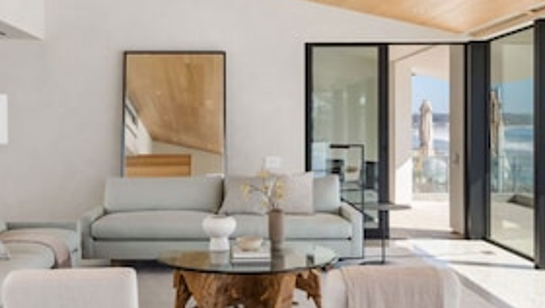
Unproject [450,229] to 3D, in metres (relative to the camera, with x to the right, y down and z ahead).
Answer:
(2.25, 0.95, 8.95)

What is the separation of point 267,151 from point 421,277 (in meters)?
5.22

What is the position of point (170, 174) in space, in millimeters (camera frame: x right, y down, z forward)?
(-1157, 229, 7719)

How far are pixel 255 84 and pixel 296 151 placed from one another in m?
0.89

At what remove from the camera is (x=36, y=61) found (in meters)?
7.67

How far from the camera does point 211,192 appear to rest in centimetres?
699

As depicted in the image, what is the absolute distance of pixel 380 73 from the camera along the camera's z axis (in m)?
8.07

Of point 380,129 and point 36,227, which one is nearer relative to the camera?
point 36,227

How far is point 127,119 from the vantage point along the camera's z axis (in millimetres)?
7712

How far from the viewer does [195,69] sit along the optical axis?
307 inches

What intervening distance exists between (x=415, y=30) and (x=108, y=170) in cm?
384

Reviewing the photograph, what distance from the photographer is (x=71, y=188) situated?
775 cm

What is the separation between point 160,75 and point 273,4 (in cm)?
151

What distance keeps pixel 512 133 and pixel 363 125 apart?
5.41 feet

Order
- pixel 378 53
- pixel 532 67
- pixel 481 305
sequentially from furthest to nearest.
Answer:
pixel 378 53 → pixel 532 67 → pixel 481 305

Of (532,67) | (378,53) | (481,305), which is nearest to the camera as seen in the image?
(481,305)

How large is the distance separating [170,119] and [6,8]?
2.13m

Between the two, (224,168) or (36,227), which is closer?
(36,227)

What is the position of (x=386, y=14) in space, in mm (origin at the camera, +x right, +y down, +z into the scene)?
(1257, -1552, 7781)

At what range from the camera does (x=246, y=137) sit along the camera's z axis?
7.89 metres

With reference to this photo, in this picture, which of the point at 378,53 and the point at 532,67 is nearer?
the point at 532,67

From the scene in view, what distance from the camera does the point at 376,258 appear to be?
7053 mm

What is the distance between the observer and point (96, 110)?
25.4 ft
